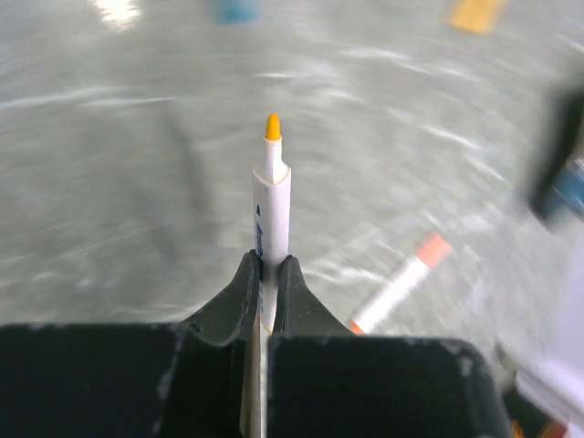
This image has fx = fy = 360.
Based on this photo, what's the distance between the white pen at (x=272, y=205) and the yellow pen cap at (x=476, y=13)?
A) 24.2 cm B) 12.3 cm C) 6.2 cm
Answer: A
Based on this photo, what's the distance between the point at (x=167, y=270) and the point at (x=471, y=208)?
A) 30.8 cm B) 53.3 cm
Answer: A
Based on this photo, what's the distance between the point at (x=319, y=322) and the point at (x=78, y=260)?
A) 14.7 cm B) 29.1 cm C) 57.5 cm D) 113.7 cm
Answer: A
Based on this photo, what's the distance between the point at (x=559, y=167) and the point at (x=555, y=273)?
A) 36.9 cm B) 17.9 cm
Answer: A
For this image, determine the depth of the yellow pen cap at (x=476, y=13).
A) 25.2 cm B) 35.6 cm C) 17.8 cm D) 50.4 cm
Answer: A
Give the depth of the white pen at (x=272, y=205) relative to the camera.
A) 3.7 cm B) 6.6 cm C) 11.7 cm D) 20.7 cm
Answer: C
